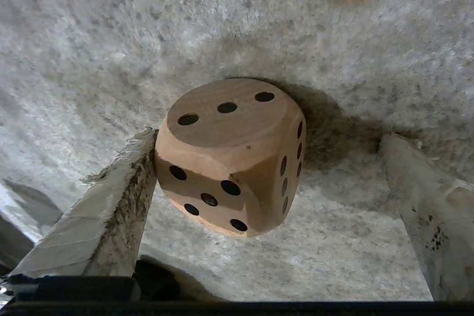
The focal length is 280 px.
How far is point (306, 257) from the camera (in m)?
0.21
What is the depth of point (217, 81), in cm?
12.4
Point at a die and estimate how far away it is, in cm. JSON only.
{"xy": [229, 150], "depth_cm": 9.1}
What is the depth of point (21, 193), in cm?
38.1
